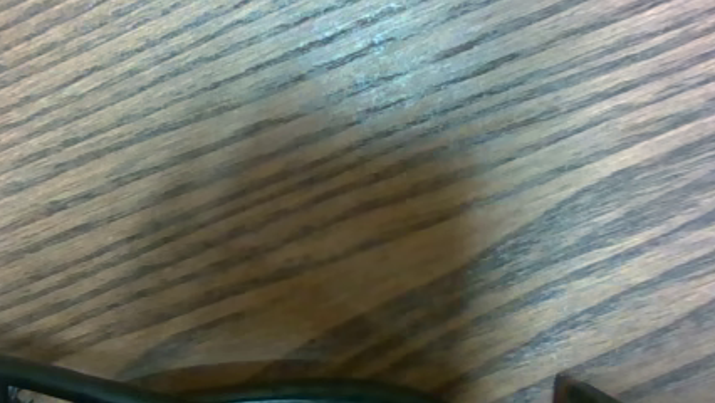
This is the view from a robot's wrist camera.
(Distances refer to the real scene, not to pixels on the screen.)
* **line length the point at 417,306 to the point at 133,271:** 5.3 cm
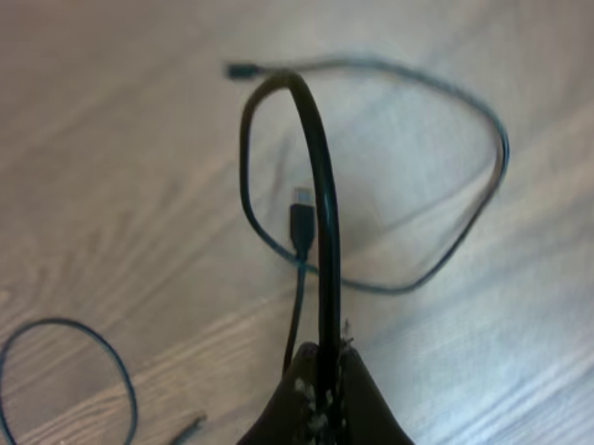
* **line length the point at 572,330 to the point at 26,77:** 49.8 cm
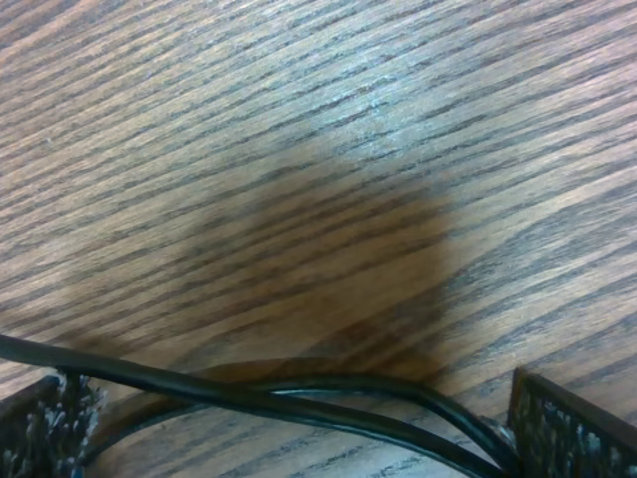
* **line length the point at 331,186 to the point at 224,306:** 3.8 cm
